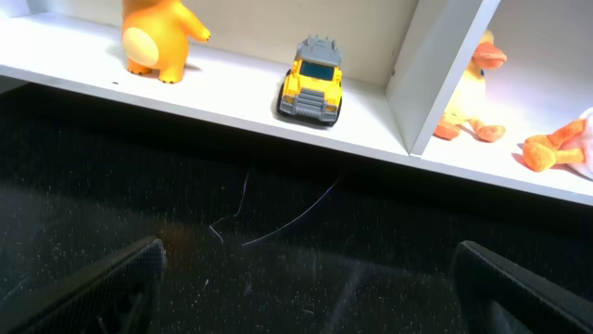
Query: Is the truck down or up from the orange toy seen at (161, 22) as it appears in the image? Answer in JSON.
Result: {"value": "down"}
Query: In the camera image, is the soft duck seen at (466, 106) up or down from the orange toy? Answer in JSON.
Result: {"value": "down"}
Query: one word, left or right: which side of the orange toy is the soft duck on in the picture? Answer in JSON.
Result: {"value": "right"}
